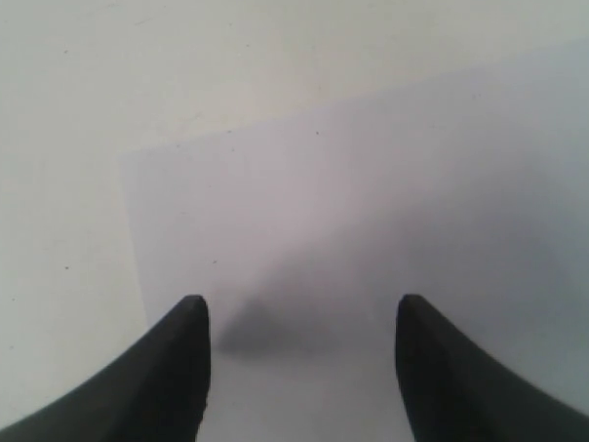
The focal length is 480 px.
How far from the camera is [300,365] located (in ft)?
0.428

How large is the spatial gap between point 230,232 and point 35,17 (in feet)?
0.326

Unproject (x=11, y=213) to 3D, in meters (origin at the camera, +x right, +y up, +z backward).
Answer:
(-0.082, 0.002, -0.141)

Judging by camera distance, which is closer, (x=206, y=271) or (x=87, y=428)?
(x=87, y=428)

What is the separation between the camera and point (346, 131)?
0.148m

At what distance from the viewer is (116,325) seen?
0.437 feet

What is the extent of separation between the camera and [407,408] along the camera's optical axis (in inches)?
4.37

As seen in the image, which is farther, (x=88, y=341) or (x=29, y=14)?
(x=29, y=14)

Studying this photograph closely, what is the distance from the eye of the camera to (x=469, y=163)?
145 mm

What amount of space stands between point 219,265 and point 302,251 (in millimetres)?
24

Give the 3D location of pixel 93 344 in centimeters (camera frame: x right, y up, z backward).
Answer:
(-5.4, -3.3, -13.2)

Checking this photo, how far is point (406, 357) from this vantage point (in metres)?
0.110

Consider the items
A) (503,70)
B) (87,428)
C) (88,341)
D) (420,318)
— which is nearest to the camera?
(87,428)

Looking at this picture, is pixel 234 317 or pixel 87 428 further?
pixel 234 317

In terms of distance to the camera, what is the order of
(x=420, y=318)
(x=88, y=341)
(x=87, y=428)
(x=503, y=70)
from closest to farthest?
(x=87, y=428), (x=420, y=318), (x=88, y=341), (x=503, y=70)

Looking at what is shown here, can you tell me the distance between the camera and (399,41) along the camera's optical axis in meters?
0.155

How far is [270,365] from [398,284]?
0.042 metres

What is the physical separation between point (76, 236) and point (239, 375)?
61 mm

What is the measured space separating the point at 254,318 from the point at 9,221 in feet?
0.250

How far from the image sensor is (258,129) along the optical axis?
0.148 m

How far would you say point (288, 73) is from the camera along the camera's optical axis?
153mm

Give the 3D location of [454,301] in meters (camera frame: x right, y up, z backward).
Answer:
(0.045, -0.022, -0.135)

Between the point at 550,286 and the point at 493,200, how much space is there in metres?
0.028
